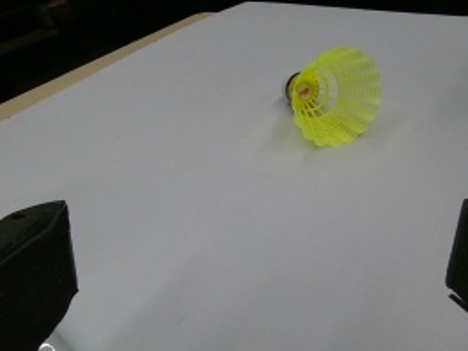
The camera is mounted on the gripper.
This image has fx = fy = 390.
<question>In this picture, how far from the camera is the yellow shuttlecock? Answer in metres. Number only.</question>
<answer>0.275</answer>
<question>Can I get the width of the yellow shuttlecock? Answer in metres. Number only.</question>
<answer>0.063</answer>
